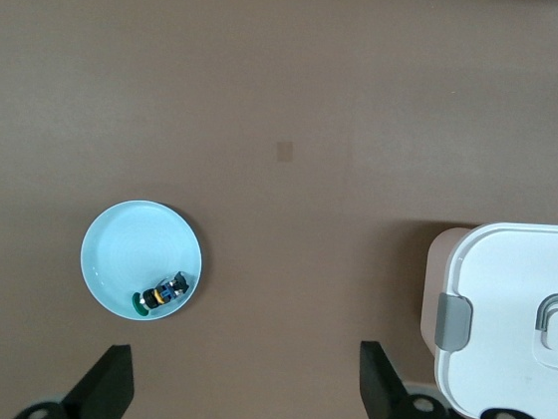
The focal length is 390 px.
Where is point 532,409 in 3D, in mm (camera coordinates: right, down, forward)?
(297, 234, 457)

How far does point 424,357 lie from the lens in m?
0.610

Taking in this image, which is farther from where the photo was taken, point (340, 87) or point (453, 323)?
point (340, 87)

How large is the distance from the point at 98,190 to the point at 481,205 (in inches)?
23.13

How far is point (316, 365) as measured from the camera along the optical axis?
24.10 inches

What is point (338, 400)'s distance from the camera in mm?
617

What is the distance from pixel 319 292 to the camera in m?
0.602

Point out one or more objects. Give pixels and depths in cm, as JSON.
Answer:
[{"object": "grey clip", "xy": [454, 321], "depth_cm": 44.6}]

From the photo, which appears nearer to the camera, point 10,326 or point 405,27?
point 405,27

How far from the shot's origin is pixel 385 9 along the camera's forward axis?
56.3cm

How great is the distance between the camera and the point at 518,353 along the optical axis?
451 mm

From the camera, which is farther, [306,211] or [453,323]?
[306,211]

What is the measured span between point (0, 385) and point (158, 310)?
30.0 centimetres

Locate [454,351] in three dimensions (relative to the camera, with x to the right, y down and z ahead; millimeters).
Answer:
(204, 165, 451)

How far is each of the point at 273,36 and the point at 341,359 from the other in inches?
19.90

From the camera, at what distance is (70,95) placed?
22.70 inches

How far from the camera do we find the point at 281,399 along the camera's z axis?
618mm

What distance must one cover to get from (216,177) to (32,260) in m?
0.323
